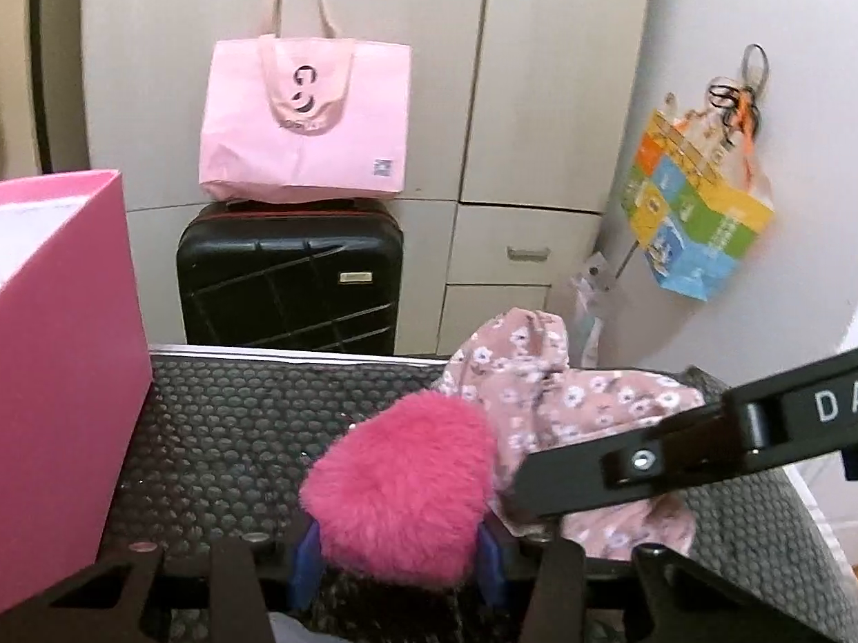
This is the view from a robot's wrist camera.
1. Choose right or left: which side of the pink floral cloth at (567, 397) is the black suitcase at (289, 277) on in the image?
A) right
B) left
B
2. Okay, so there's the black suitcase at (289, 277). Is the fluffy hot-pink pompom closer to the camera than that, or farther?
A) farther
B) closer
B
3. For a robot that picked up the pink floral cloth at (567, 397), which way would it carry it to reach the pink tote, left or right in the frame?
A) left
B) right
A
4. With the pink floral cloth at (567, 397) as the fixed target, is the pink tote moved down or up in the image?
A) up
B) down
B
